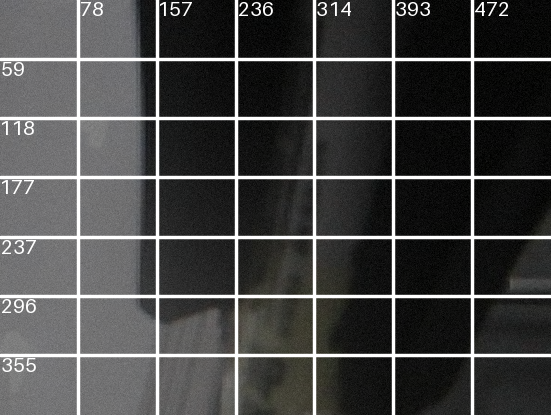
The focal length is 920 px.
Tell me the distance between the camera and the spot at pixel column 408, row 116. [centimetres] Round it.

8 centimeters

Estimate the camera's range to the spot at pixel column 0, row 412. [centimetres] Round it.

21 centimeters

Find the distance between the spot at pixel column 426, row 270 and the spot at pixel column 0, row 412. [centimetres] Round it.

15 centimeters

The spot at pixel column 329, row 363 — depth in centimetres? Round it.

9 centimeters

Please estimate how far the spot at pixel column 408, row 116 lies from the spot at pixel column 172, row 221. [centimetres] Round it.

3 centimeters

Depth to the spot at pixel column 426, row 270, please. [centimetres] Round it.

9 centimeters

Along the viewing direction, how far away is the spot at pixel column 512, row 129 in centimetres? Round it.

8 centimeters

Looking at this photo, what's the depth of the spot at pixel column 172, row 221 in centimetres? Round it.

10 centimeters

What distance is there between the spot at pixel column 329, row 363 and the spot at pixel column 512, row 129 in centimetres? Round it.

3 centimeters

